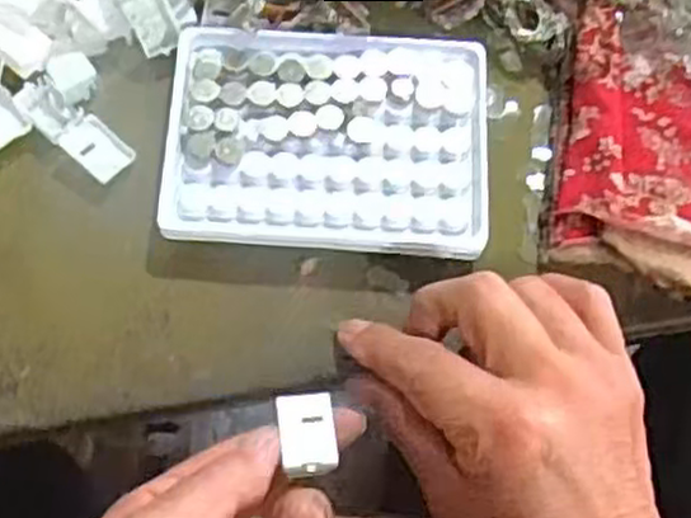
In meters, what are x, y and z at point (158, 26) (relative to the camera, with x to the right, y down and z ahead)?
(-0.080, -0.100, 0.392)

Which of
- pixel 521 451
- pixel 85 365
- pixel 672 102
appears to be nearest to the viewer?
pixel 521 451

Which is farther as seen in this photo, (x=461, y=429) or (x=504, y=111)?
(x=504, y=111)

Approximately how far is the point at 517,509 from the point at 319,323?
0.353 feet

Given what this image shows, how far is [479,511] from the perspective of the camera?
1.015ft

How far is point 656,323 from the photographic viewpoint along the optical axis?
370 mm

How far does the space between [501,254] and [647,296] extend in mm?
61

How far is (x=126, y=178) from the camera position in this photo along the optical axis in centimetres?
37.8

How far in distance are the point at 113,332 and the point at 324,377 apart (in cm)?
8.4

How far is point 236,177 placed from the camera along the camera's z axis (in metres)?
0.368

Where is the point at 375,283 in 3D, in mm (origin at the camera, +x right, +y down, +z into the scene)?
(12, 10, 370)

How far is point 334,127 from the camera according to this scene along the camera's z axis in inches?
14.69

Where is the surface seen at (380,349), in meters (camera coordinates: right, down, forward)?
(0.013, 0.033, 0.333)

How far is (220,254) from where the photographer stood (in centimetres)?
36.6

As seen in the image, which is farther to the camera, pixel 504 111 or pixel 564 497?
pixel 504 111

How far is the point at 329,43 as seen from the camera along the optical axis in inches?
15.26

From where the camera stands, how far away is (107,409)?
1.139 feet

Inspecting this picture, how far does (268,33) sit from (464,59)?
84 mm

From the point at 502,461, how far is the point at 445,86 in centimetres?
16.1

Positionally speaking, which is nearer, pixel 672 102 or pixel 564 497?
pixel 564 497

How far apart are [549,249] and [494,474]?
0.110m

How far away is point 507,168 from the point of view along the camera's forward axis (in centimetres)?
39.3

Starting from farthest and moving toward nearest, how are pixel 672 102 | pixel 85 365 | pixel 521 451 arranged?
pixel 672 102 → pixel 85 365 → pixel 521 451
